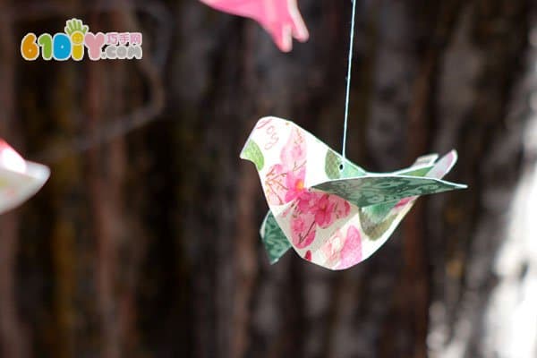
Q: camera to the green leaf patterned wing at [385, 189] distance pls
A: approx. 18.9 inches
Q: Depth reading at the paper bird ornament at [332, 196]?
A: approx. 20.3 inches
Q: How far is the paper bird ornament at [332, 196] away from the green leaf patterned wing at [385, 189]?
A: approx. 1.6 inches
Q: From this vantage point, how far off is point [307, 225]?
A: approx. 19.9 inches
Q: How far from the camera would you say point [269, 142] is?
A: approx. 19.5 inches
Q: Tell me how far into the scene point [359, 215] sits, measured from the camera.
A: approx. 20.5 inches
Q: Point [326, 162]: more than 9.9 inches from the lens or not? (Y/N)
A: Y
Q: How far apart, point to point, are point [326, 162] and point [269, 142]?
A: approx. 1.6 inches
